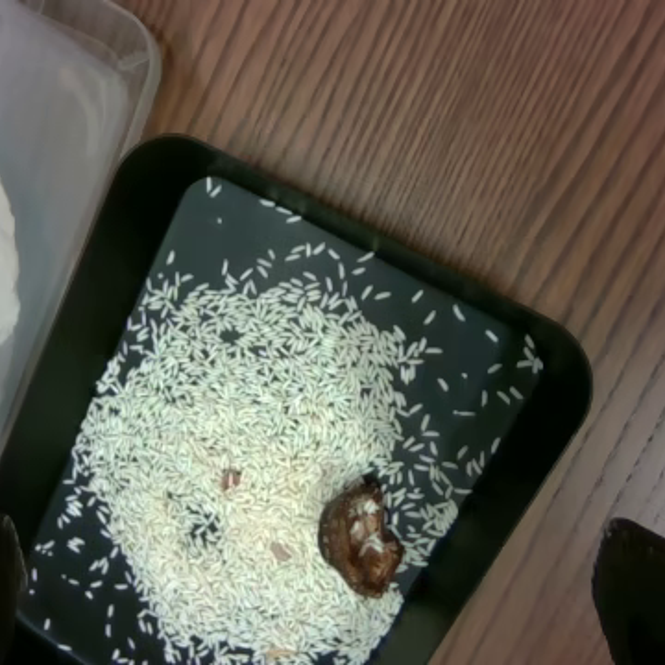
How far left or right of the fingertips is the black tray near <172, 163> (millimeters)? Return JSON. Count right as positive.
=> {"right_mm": -54}
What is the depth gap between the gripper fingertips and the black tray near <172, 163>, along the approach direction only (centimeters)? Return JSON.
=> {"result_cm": 17.3}
